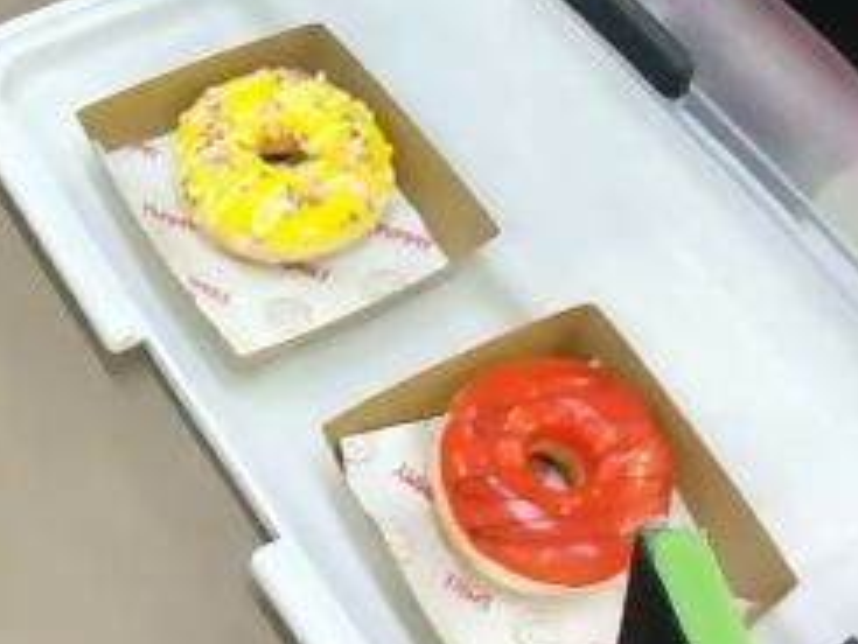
Please check if the yellow donut @ (278,155)'s width goes beyond 4 cm.
yes
distance from camera to the red donut @ (551,446), in centimeters? Round it.
46
